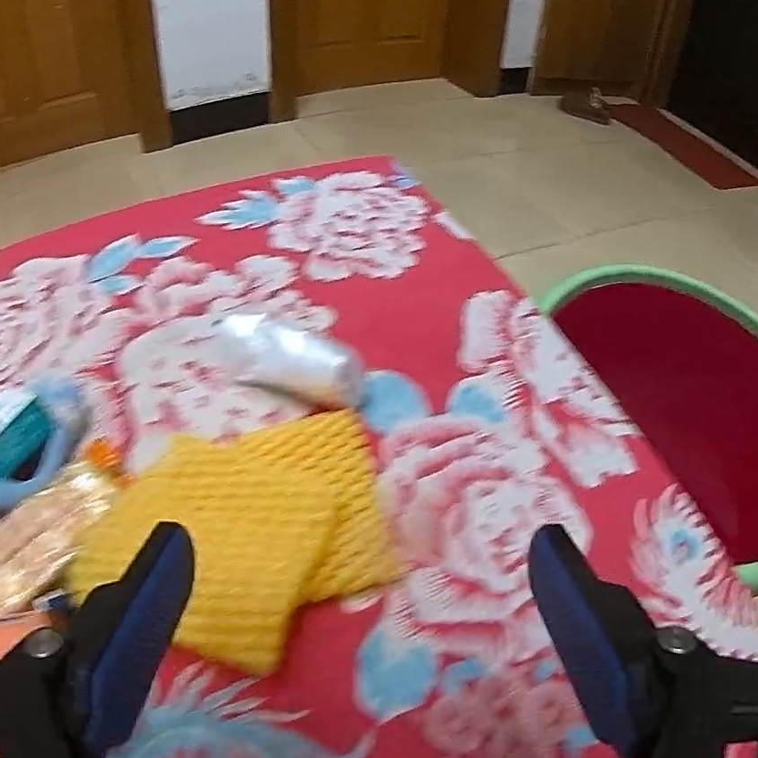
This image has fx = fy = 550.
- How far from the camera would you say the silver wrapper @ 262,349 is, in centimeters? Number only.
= 24.8
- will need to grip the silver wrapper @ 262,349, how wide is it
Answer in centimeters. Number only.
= 2.9
